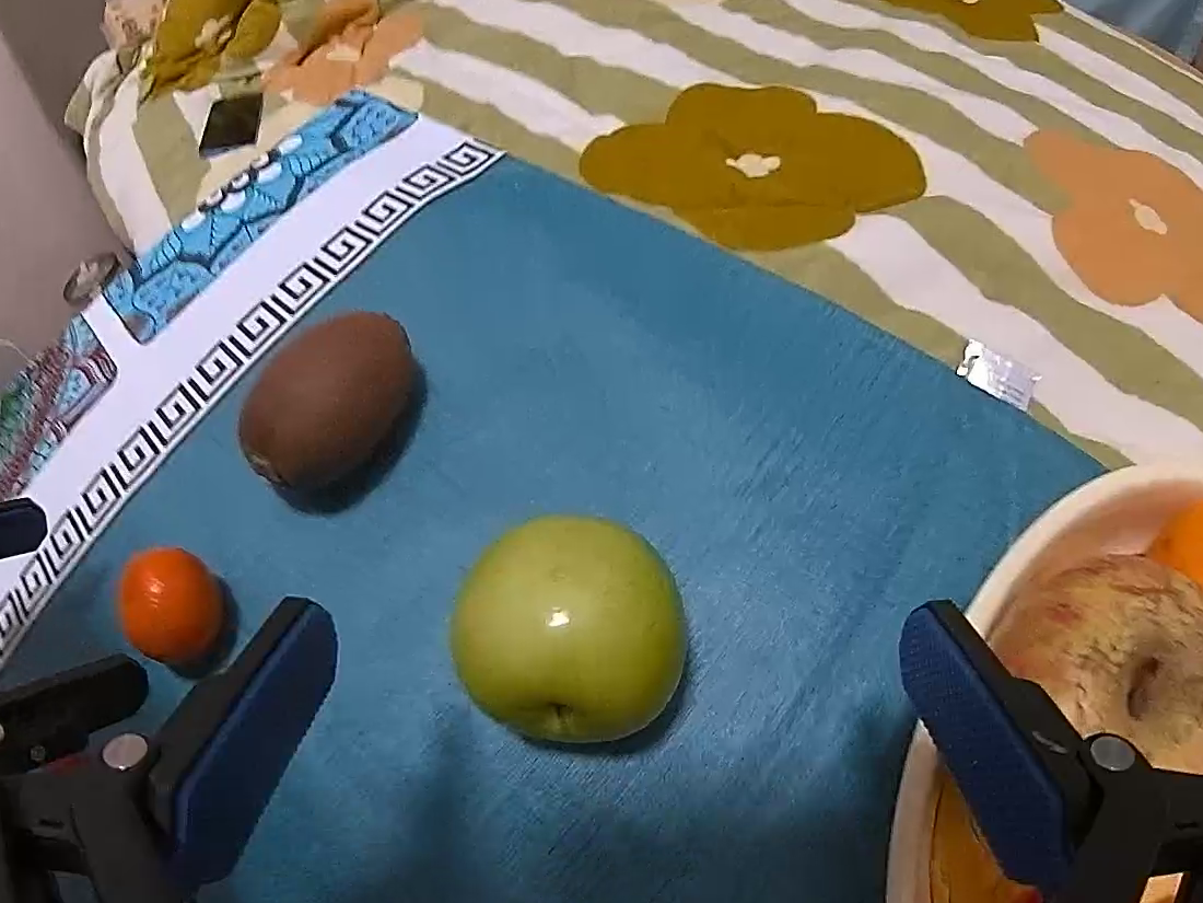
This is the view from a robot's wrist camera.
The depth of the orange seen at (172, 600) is 6.3 inches.
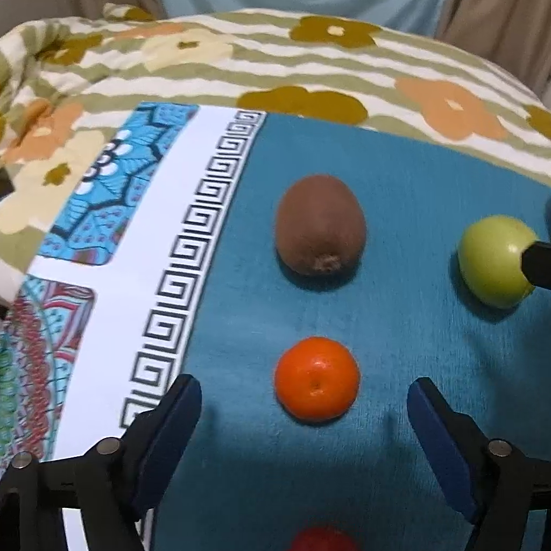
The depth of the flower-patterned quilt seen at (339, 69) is 25.9 inches.
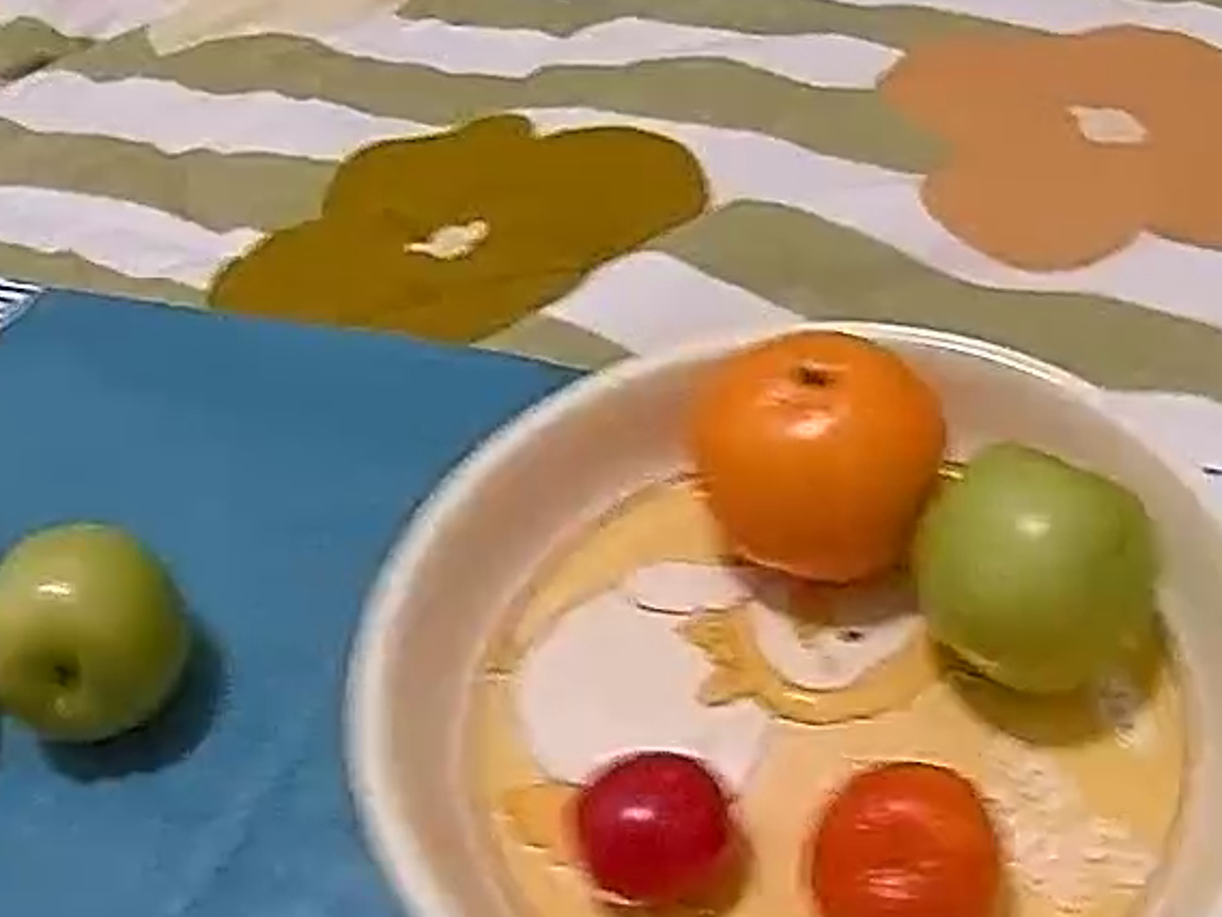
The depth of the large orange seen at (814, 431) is 11.1 inches.
